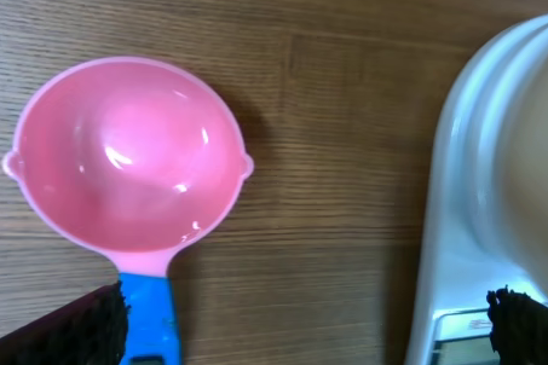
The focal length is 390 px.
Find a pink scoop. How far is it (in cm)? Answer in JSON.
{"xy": [127, 162], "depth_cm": 16.1}
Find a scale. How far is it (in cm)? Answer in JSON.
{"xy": [468, 267], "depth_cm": 20.4}
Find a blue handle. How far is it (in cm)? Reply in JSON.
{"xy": [154, 337], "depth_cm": 16.1}
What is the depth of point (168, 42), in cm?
16.8
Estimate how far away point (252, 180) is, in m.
0.186
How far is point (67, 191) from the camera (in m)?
0.144
